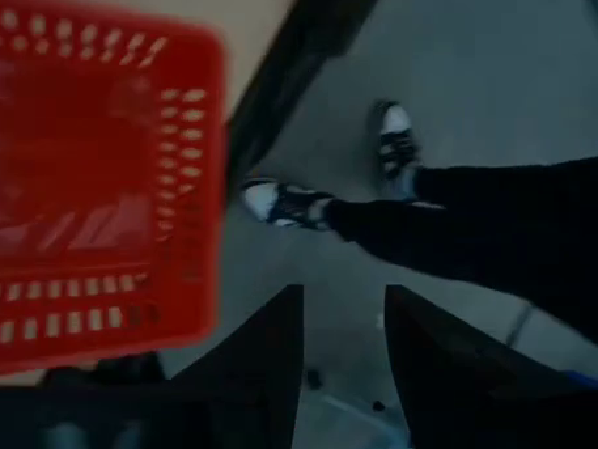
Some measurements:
The real-world distance between the spot at pixel column 143, row 263 and the spot at pixel column 52, row 376 is approximately 6.6 centimetres.
The distance from the spot at pixel column 444, row 46 to the spot at pixel column 152, row 96 is 110.3 centimetres.
Of the spot at pixel column 52, row 376 and the spot at pixel column 535, row 64, the one farther from the camera is the spot at pixel column 535, row 64.
The real-world distance between the spot at pixel column 203, row 178 and the spot at pixel column 87, row 248 is approximately 7.3 centimetres.
The camera's distance to the spot at pixel column 87, row 248 comes out to 18.6 centimetres.
